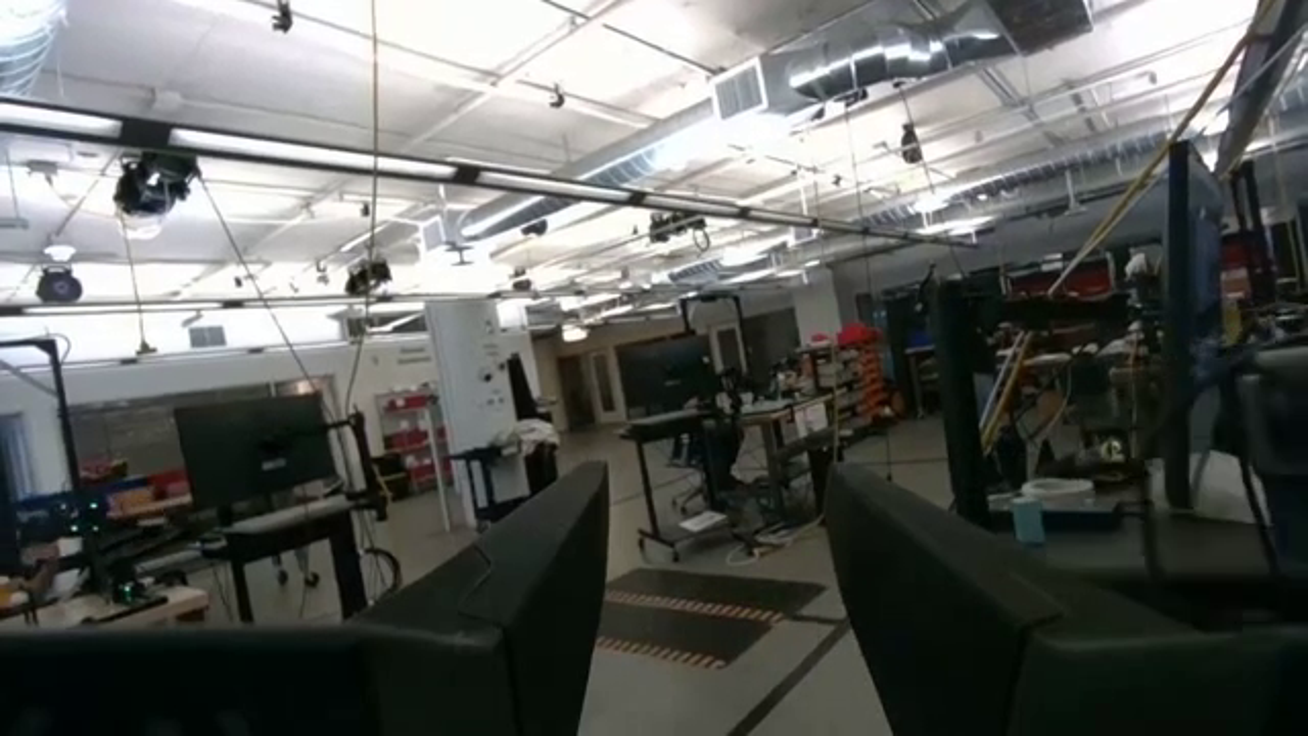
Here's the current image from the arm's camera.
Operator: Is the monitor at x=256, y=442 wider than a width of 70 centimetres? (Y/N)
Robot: N.
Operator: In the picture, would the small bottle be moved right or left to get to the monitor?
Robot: Left.
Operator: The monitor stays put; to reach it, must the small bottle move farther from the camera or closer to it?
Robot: Farther.
